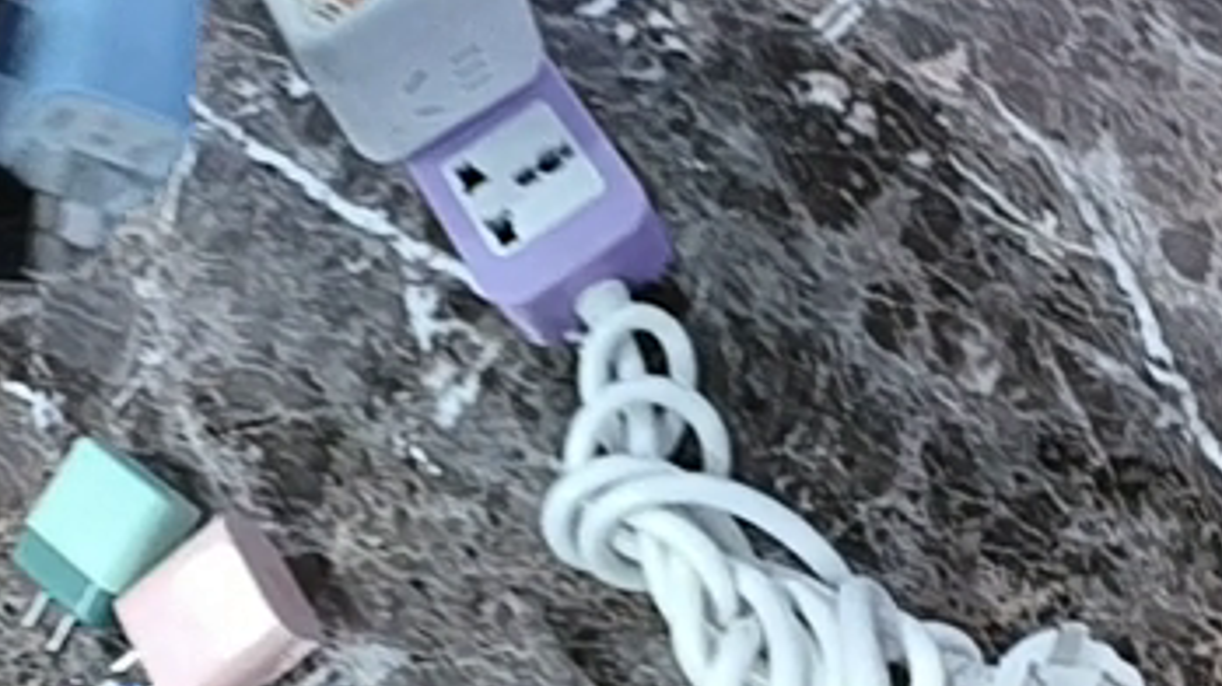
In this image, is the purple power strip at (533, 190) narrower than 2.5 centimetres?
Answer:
No.
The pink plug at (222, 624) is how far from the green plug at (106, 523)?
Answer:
5.0 centimetres.
